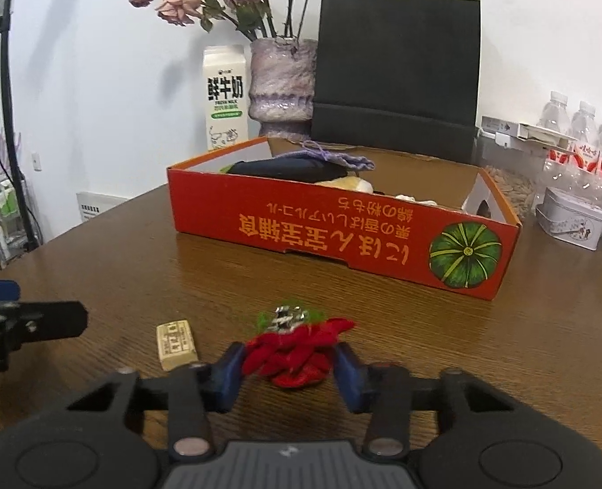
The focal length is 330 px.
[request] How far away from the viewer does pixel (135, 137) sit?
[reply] 83.0 centimetres
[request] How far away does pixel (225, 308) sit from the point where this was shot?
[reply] 23.2 centimetres
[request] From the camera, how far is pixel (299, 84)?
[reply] 49.6 centimetres
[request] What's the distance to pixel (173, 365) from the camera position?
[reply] 17.1 centimetres
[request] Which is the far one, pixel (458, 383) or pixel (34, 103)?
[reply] Pixel (34, 103)
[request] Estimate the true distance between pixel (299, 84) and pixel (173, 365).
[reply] 46.9 centimetres
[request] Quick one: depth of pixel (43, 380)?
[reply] 15.0 centimetres
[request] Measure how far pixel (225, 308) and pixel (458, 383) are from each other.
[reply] 18.5 centimetres
